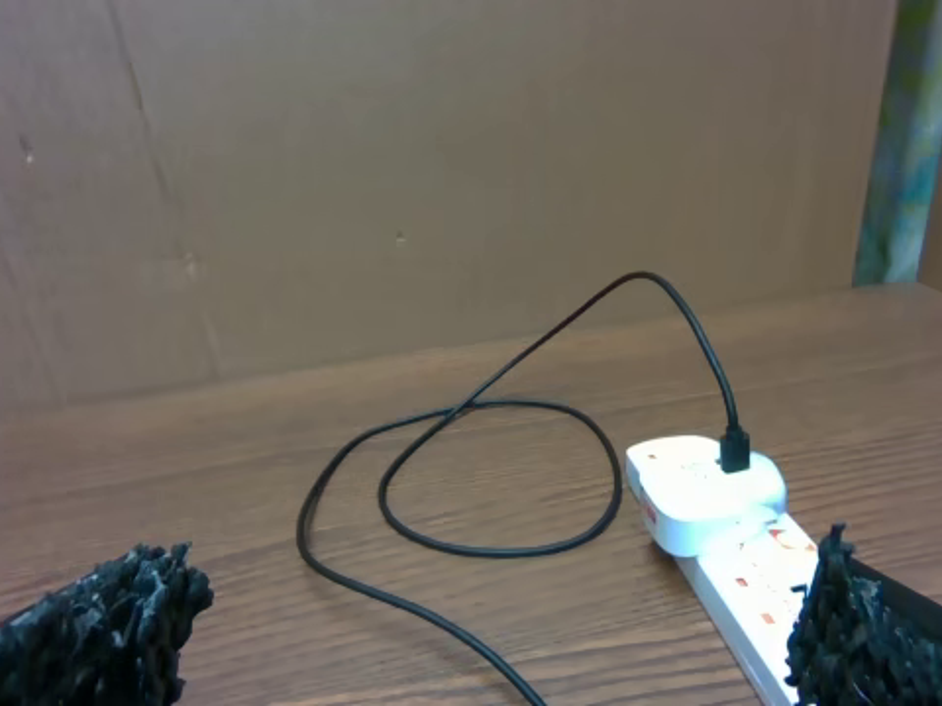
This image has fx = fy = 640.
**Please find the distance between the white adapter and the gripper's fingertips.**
24.1 cm

